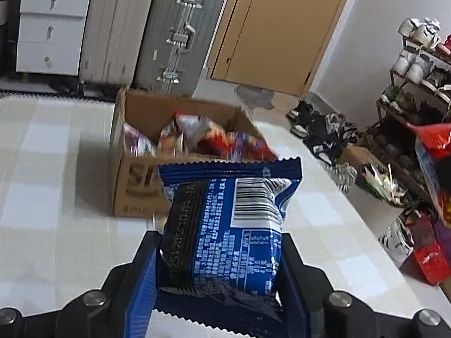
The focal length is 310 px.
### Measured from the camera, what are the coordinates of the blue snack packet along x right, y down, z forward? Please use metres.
(0.001, 0.028, 0.113)

